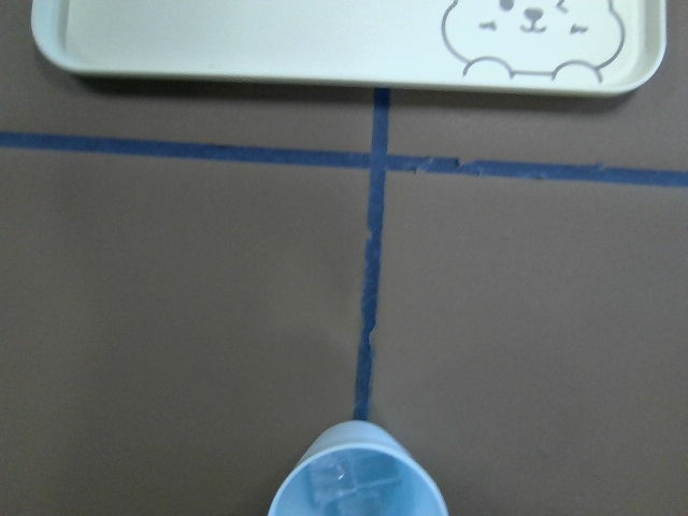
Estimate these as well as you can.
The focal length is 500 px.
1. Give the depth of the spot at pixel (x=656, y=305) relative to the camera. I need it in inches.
roughly 12 inches
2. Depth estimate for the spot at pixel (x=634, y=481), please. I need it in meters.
roughly 0.29 meters
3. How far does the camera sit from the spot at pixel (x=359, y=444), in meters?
roughly 0.21 meters
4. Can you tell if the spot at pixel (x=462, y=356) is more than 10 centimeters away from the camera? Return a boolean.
true
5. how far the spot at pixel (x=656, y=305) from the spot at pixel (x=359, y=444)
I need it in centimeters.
roughly 21 centimeters
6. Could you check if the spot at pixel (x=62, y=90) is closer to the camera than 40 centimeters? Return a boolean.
true
